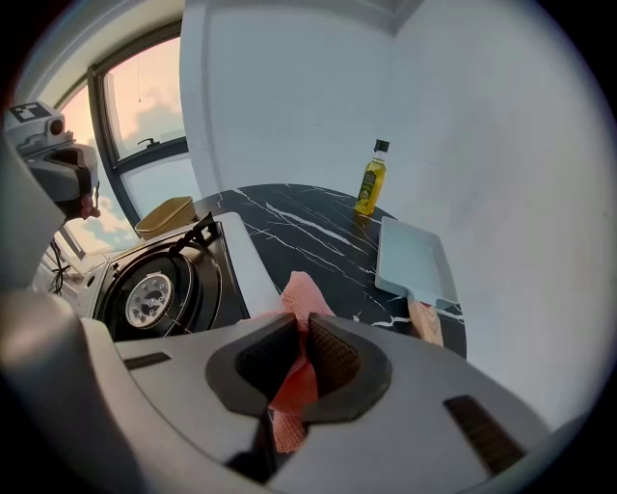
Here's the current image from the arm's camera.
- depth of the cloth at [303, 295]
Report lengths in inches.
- Its depth is about 4.3 inches.
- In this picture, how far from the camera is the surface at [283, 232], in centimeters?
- 33.4 centimeters from the camera.
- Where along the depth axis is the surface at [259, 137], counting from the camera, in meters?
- The surface at [259, 137] sits about 0.621 meters away.
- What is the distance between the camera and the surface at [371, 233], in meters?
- 0.354 meters or so.
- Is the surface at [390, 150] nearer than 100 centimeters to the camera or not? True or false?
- True.
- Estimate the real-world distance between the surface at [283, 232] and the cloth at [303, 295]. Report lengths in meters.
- 0.239 meters or so.
